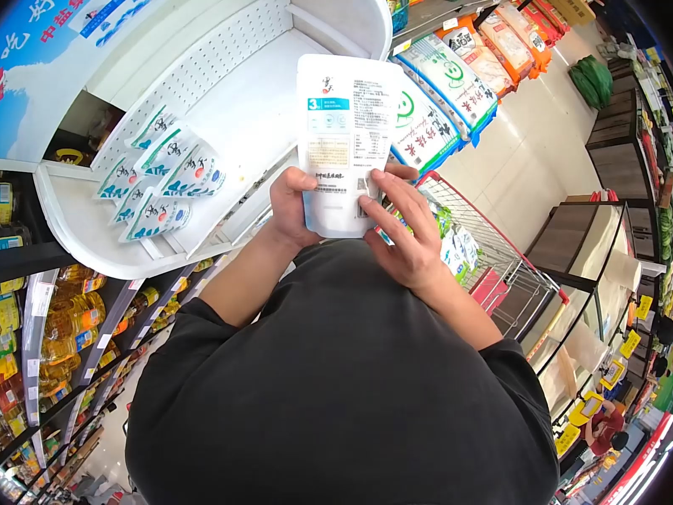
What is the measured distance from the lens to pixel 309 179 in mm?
262

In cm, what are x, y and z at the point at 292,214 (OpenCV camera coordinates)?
(-5.1, -4.4, 29.3)

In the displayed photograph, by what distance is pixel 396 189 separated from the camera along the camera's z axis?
0.261 meters

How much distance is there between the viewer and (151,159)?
0.335 metres

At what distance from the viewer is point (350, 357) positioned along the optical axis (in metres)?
0.240

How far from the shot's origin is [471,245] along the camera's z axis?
109.3 centimetres

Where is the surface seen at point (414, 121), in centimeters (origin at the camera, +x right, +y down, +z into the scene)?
(32.8, -54.3, 94.3)

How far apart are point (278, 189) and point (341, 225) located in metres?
0.078

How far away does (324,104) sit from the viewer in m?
0.233

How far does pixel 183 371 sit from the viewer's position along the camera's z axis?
203mm

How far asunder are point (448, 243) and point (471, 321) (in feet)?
2.447

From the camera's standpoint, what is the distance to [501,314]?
0.930m

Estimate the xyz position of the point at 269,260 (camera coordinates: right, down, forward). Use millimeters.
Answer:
(-88, 11, 334)

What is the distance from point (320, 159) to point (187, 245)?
1.385 ft

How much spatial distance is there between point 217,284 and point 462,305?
363 mm

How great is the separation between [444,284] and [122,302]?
83.5 centimetres

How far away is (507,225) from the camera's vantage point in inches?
66.12

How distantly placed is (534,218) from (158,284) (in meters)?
2.636

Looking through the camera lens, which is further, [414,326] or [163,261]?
[163,261]
